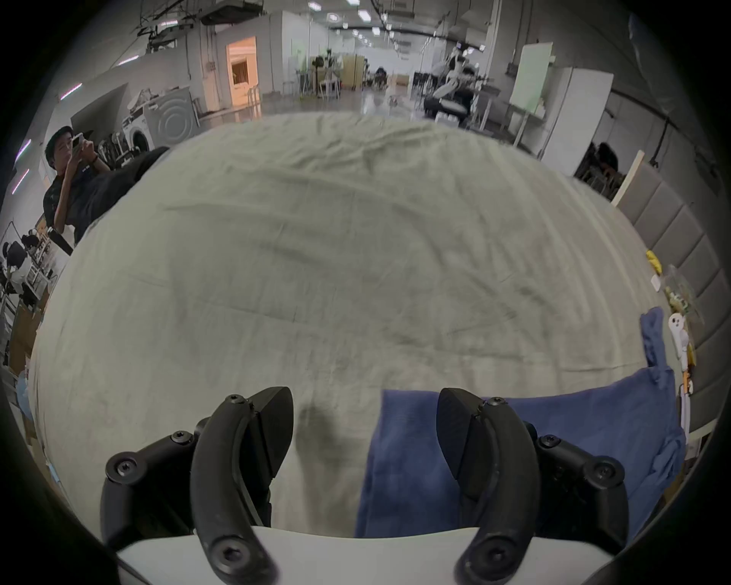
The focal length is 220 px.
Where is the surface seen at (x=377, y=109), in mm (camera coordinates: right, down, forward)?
(189, -3051, 2759)

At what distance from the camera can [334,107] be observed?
9.276 ft

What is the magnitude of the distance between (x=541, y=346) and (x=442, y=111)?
3663 mm

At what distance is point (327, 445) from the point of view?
10.0cm

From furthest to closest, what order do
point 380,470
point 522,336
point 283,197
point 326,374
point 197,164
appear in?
point 197,164, point 283,197, point 522,336, point 326,374, point 380,470

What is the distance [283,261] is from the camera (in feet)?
0.55

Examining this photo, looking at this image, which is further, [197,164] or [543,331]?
[197,164]

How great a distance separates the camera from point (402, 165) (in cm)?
29.0

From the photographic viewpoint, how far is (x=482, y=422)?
0.07 m

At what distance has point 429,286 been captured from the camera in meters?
0.16

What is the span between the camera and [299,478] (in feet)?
0.28

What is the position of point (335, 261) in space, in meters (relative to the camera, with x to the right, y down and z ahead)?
(-0.024, -0.026, 0.172)

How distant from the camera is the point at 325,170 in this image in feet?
0.86

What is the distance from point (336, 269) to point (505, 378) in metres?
0.15

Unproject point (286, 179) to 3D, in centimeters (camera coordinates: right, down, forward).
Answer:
(-10.3, -14.8, 24.6)

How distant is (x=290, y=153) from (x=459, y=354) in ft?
1.23

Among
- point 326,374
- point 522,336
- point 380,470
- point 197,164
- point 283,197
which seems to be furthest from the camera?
point 197,164

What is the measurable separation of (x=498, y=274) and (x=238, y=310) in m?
0.22

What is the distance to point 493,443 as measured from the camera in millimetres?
53

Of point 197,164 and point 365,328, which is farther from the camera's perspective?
point 197,164

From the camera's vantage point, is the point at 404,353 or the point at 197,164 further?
the point at 197,164

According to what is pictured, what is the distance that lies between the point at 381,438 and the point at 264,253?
6.47 inches

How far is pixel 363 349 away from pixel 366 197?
6.72 inches
